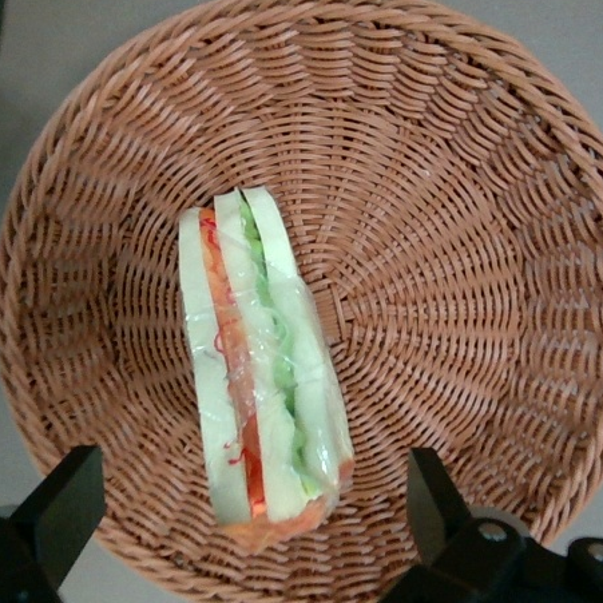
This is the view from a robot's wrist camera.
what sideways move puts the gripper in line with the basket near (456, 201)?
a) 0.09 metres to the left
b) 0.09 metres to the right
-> b
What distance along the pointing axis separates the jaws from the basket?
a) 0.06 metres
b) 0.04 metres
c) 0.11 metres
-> c
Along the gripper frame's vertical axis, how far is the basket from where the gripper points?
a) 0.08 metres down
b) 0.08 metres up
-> b
